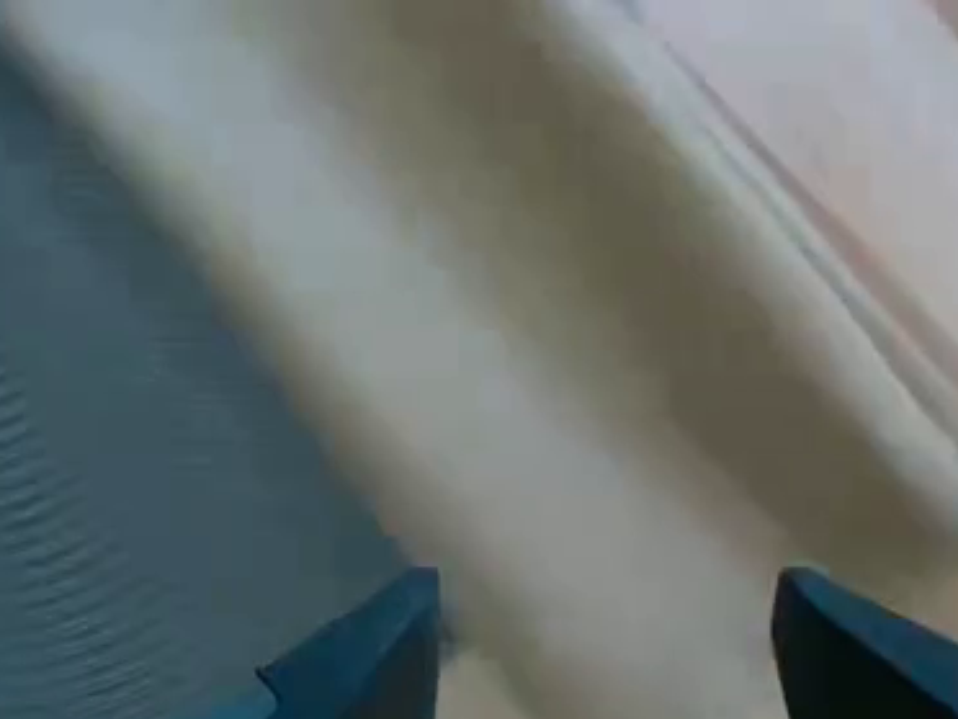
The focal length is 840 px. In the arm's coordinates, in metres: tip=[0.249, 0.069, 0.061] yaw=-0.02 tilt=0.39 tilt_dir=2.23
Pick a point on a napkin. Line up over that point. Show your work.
Napkin: at (619, 519)
Spot straight below the gripper: (678, 529)
Offset right in the image ≈ -0.014 m
Offset up in the image ≈ 0.002 m
Image right, in the arm's axes = (cos(yaw), sin(yaw)) = (cos(-0.02), sin(-0.02)) = (1.000, -0.020)
Image up, in the arm's axes = (-sin(yaw), cos(yaw)) = (0.020, 1.000)
Move = offset right × image right + offset up × image up = -0.014 × (1.000, -0.020) + 0.002 × (0.020, 1.000) = (-0.014, 0.002) m
Goal = tip + move = (0.249, 0.069) + (-0.014, 0.002) = (0.235, 0.071) m
Distance to move = √((-0.014)² + 0.002²) = 0.014 m
Lined up before moving (within 0.02 m)? 0.014 < 0.02, so yes
